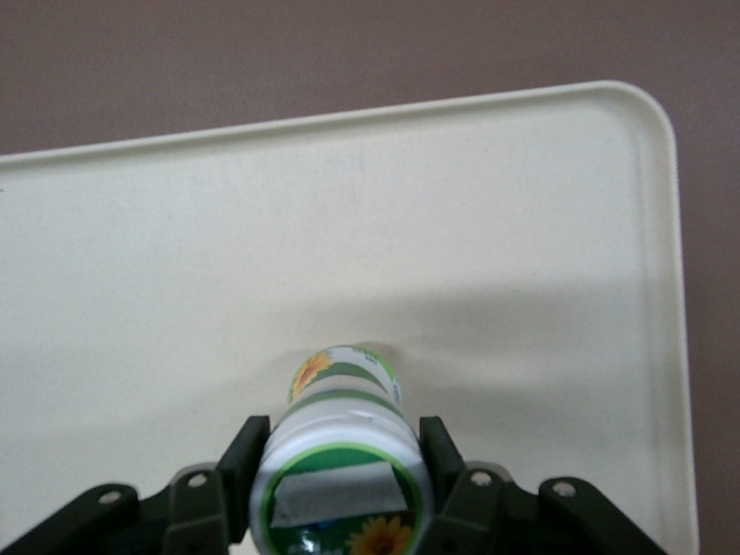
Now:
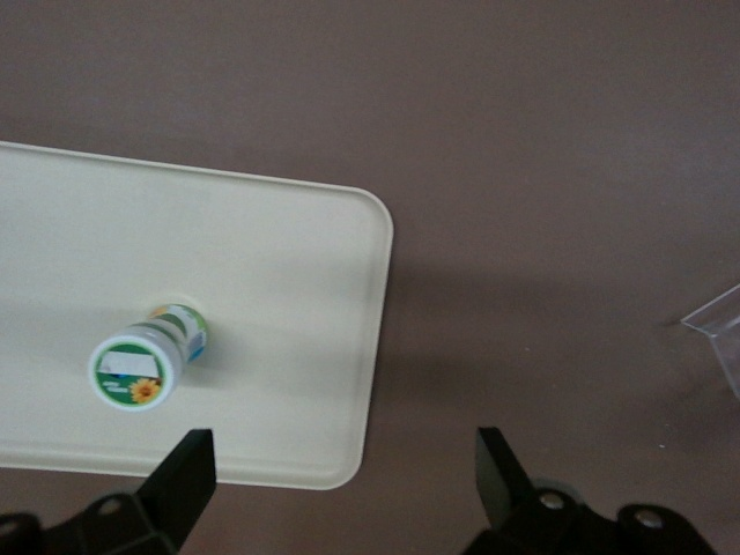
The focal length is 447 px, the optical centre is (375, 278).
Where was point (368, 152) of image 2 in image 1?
[594, 27]
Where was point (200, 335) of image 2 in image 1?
[396, 390]
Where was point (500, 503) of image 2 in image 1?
on the gripper
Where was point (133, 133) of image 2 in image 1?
[231, 93]
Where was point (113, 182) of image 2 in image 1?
[215, 174]
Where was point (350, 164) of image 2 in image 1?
[571, 55]
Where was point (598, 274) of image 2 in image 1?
out of view
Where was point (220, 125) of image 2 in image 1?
[358, 46]
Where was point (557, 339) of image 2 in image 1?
out of view
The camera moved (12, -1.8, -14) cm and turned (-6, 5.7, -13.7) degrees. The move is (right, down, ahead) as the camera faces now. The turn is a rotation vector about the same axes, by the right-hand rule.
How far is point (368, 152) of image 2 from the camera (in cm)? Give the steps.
Same point in image 1: (594, 27)
Lens distortion: small
With the camera's turn undone = (594, 27) rotated by (6, -5.7, 13.7) degrees = (611, 33)
Parallax in x = 611 - 368 = 243 px
Pixels from centre = 611 - 375 = 236 px
Depth = (focal length * move right - pixels from centre * move ahead) / parallax = (447 * 12 - 236 * (-14)) / 243 = (5364 - (-3304)) / 243 = 8668 / 243 = 35.7 cm
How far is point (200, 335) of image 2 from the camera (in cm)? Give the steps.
Same point in image 1: (396, 390)
Lens distortion: small
With the camera's turn undone = (396, 390) rotated by (6, -5.7, 13.7) degrees = (331, 338)
Parallax in x = 331 - 200 = 131 px
Pixels from centre = 331 - 375 = -44 px
Depth = (focal length * move right - pixels from centre * move ahead) / parallax = (447 * 12 - (-44) * (-14)) / 131 = (5364 - 616) / 131 = 4748 / 131 = 36.2 cm
